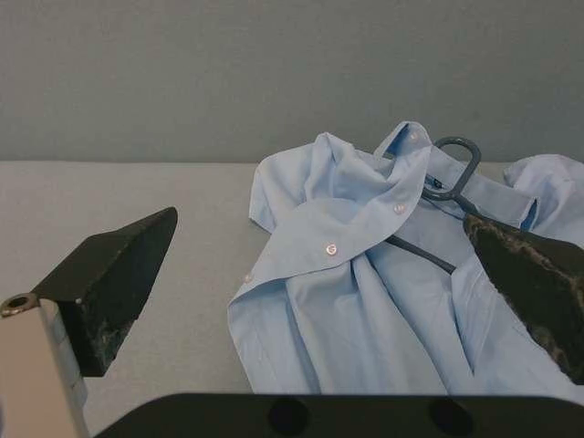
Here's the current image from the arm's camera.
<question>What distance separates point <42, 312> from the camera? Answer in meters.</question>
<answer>0.067</answer>
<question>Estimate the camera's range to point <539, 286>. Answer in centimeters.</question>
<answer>8.3</answer>
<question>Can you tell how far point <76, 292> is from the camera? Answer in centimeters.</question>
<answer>7.2</answer>
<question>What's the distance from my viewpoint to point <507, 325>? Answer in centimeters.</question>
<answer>32.6</answer>
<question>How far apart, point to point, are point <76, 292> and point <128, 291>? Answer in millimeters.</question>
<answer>17</answer>
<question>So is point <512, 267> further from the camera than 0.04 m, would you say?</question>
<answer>yes</answer>
